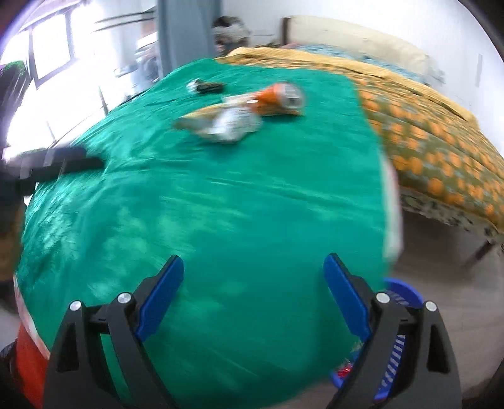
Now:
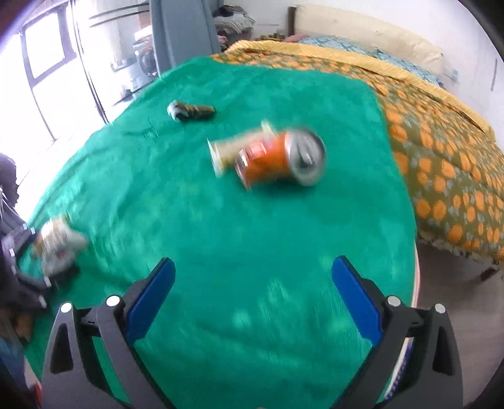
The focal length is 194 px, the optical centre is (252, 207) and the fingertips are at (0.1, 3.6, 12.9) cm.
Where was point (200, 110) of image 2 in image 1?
[214, 86]
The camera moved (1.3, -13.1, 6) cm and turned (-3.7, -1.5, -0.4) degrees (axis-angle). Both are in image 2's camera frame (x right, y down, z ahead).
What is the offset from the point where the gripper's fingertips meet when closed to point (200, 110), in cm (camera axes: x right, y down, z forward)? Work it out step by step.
In image 1: (214, 86)
Lens distortion: too large to triangulate
Estimated depth ≈ 27.8 cm
Right of the camera ≈ -8.3 cm
Down from the camera ≈ -15.7 cm
From the fingertips = (right, down, depth) - fingertips = (-8.3, -15.7, 27.8) - (0.1, 3.6, 12.9) = (-8.4, -19.3, 14.9) cm
Is that point where the fingertips would close? no
